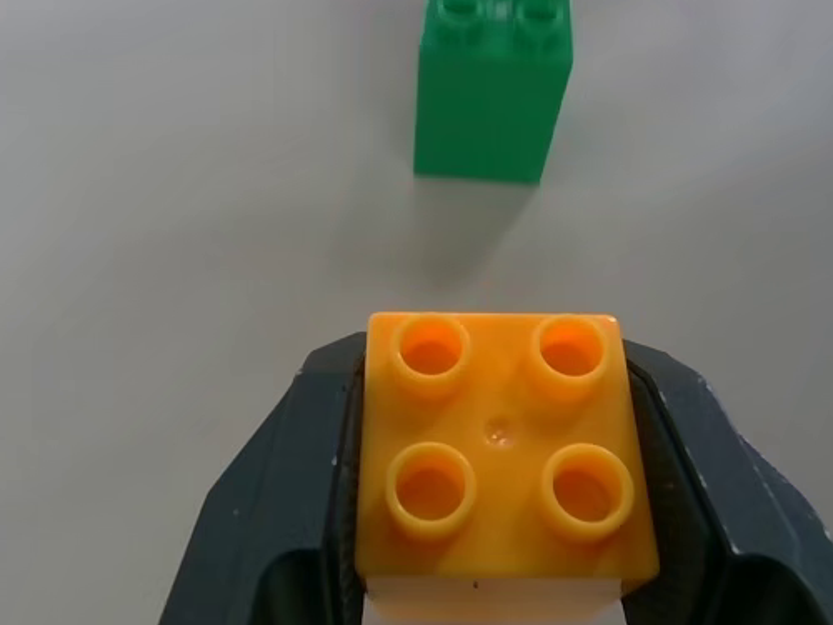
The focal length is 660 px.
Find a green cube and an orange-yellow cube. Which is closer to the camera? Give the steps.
Green cube: at (497, 44), depth ≈ 13.1 cm
Orange-yellow cube: at (505, 494), depth ≈ 7.4 cm
Comparison: 7.4 < 13.1
Closer: orange-yellow cube
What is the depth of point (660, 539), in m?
0.070
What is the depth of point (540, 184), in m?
0.157
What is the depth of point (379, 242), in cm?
14.9
